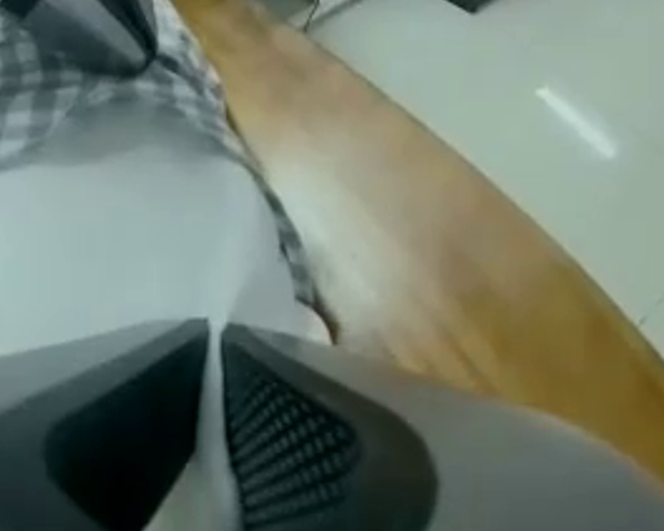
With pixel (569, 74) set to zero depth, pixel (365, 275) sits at -823 millimetres.
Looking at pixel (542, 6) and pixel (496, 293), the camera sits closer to pixel (496, 293).
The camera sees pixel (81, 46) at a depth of 133 millimetres.
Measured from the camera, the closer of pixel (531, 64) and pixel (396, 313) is pixel (396, 313).
